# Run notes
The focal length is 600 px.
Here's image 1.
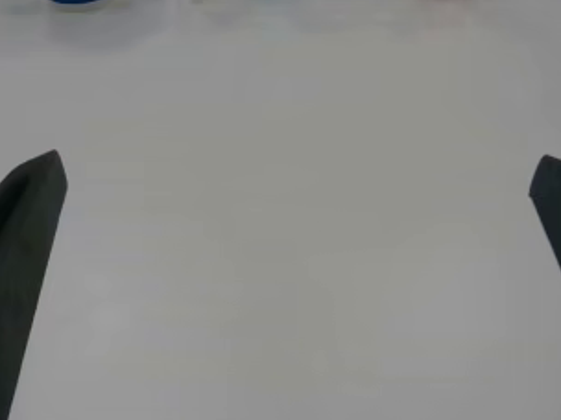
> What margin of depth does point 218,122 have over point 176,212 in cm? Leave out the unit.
5.7
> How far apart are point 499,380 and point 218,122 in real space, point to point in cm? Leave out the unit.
21.6
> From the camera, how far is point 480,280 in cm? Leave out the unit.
29.0
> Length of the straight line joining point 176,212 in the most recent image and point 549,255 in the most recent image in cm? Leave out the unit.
19.0
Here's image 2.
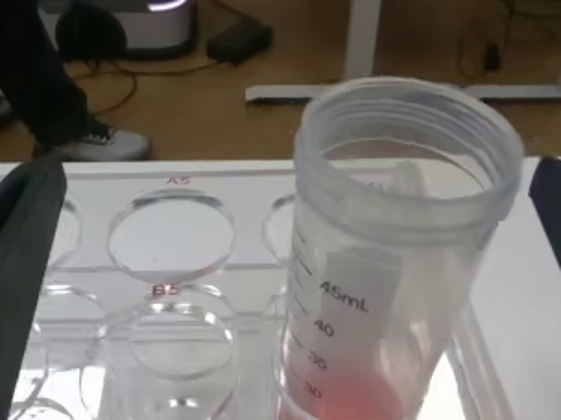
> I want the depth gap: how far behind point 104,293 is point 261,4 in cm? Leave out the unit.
188.3
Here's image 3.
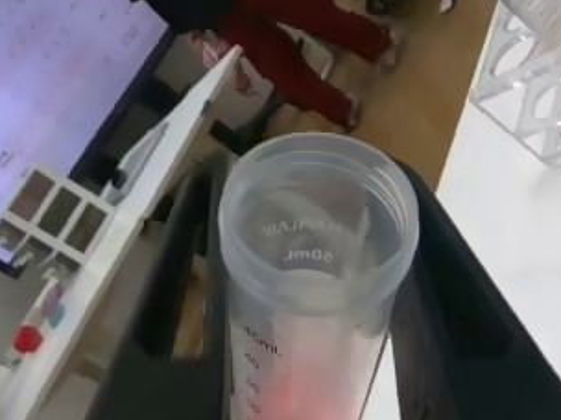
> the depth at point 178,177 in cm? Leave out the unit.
155.5
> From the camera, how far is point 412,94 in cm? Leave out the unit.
229.1
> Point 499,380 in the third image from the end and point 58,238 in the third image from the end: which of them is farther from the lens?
point 58,238 in the third image from the end
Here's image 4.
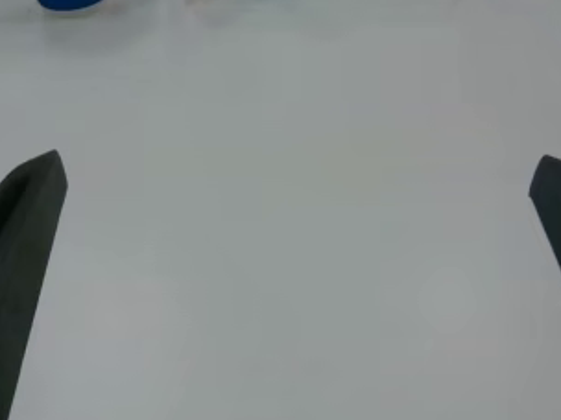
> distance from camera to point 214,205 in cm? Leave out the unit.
32.2
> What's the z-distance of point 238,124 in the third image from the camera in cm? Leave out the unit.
370.5
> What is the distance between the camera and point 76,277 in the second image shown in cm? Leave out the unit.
20.2
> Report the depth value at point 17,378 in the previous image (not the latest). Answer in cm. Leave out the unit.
157.7
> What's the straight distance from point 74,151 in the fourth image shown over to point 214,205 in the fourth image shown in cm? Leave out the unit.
9.9
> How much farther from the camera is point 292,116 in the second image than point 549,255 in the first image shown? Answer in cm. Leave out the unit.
126.2
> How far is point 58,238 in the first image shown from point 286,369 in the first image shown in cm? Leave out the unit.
13.5
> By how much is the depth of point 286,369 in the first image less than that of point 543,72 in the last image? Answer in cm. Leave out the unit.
16.0
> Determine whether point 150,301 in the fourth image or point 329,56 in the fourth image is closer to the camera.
point 150,301 in the fourth image
